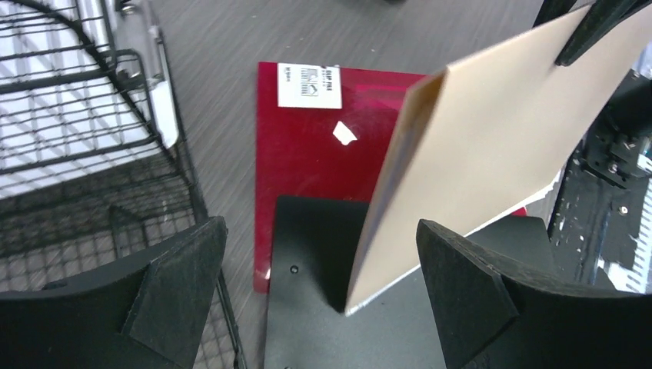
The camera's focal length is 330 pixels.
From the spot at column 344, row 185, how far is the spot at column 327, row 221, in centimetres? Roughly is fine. 5
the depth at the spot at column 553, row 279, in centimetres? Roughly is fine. 8
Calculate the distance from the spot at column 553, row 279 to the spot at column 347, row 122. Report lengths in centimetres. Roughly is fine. 31
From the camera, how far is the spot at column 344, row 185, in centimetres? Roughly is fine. 36
